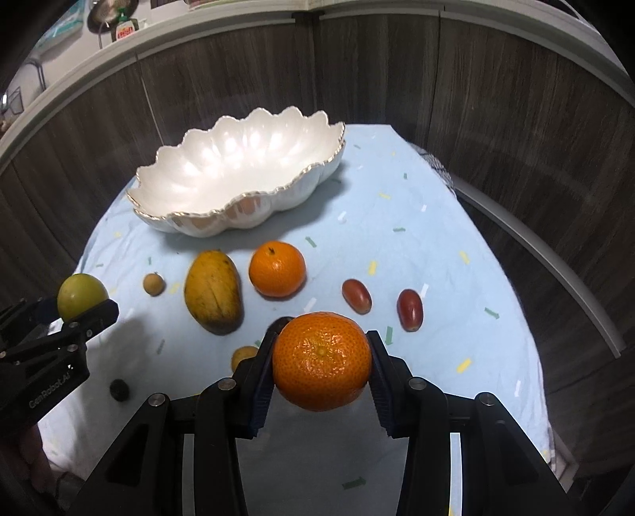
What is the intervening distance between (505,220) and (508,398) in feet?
1.12

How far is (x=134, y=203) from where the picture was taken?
207 millimetres

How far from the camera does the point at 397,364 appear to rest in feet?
0.28

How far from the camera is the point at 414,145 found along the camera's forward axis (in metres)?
0.37

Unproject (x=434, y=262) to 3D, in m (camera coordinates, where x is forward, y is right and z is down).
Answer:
(0.208, 0.105, -0.009)

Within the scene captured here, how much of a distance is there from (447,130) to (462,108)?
5.8 cm

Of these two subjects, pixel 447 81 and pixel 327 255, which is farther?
pixel 447 81

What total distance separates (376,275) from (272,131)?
0.29 meters

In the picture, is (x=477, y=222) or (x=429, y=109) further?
(x=477, y=222)

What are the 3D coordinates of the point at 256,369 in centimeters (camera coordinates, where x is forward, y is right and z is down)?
(8.3, -2.3, 3.6)

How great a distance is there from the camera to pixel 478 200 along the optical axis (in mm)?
370

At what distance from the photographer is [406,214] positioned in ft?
0.82

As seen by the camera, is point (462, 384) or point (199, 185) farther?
point (199, 185)

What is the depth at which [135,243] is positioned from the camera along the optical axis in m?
0.25

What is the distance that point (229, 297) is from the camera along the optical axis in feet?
0.57

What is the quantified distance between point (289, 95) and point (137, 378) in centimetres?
70.1

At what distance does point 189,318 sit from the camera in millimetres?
190

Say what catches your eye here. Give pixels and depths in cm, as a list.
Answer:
- cloth [324, 258]: 22.2 cm
